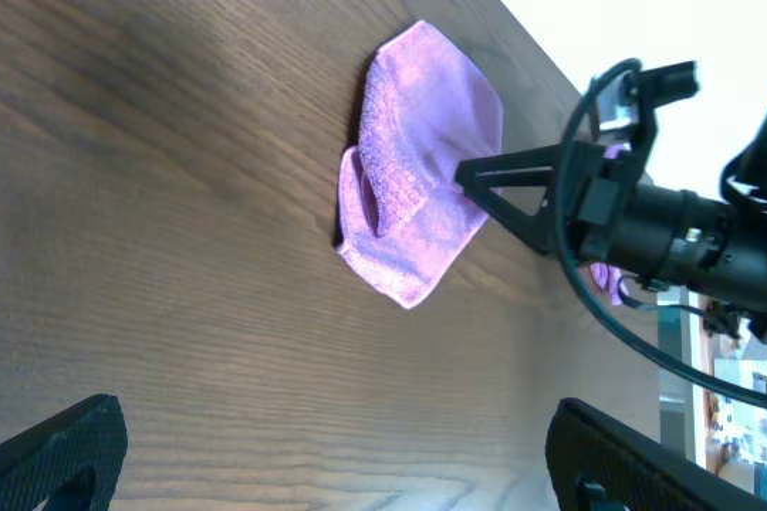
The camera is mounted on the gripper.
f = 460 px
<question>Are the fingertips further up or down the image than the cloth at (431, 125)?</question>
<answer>Down.</answer>
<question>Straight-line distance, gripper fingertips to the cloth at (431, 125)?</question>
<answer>14.1 inches.</answer>
